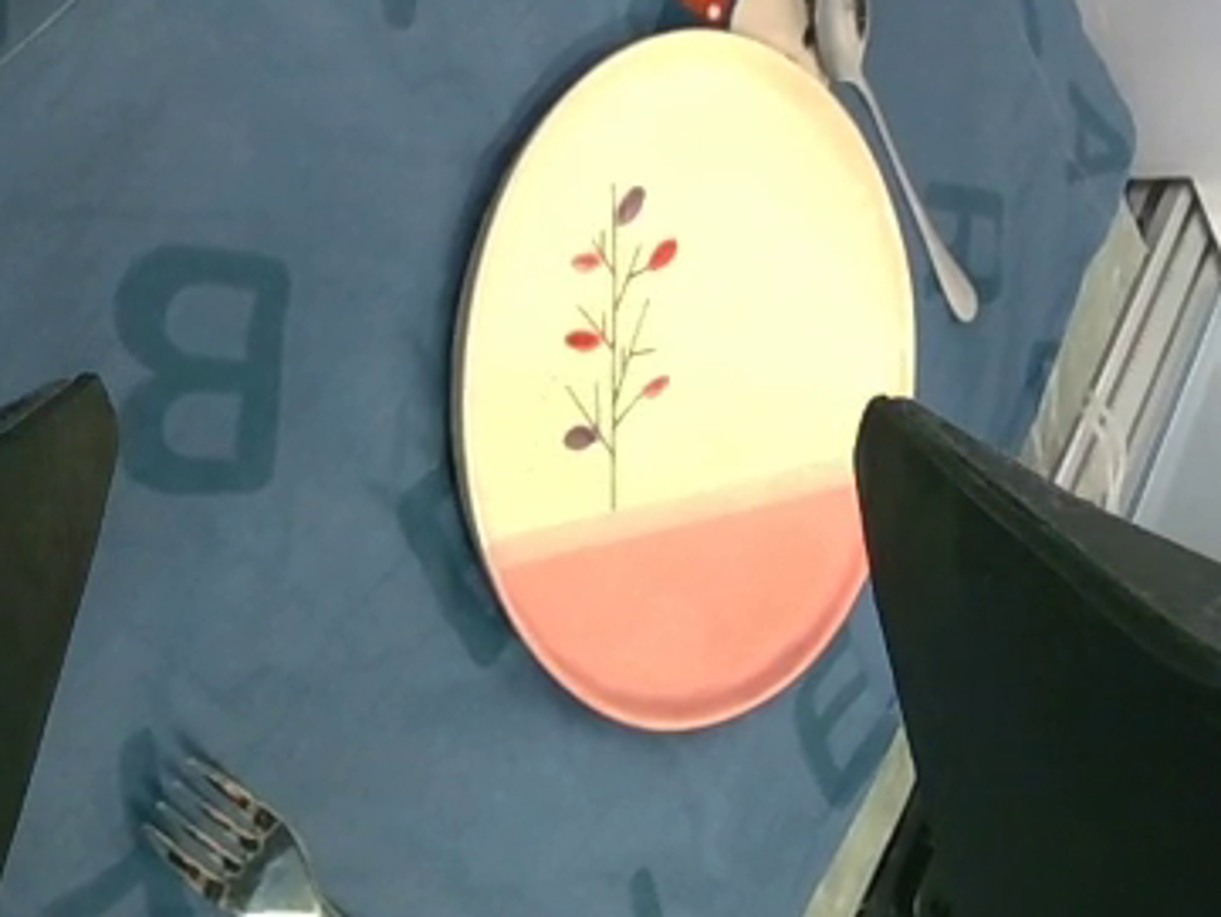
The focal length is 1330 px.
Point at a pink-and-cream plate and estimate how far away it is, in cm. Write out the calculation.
Location: (688, 424)
Edge pixels: (684, 32), (684, 729)
Span in pixels = 729 − 32 = 697 px
True span ≈ 20.8 cm
Depth = focal length × true span / span in pixels = 1330 × 20.8 / 697 = 39.7 cm
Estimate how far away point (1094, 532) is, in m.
0.101
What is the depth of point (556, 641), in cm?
36.4
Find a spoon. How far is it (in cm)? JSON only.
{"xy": [891, 137], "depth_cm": 48.6}
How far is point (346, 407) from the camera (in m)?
0.323
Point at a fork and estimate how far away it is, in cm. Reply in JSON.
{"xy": [299, 898], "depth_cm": 31.3}
